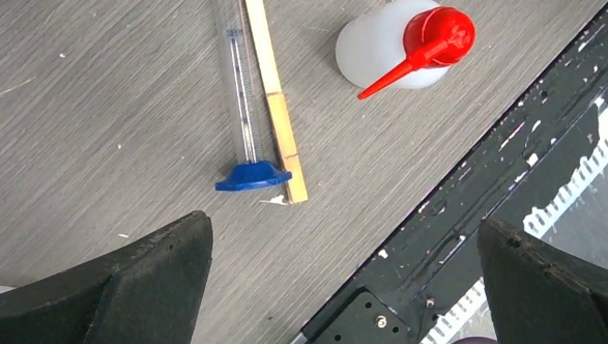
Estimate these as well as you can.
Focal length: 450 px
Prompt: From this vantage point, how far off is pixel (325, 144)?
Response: 15.0 in

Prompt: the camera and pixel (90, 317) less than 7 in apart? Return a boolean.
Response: true

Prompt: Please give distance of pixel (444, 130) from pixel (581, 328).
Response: 13.4 in

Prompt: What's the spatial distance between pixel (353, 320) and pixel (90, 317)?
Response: 14.0 in

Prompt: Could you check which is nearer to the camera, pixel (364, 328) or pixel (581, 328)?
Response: pixel (581, 328)

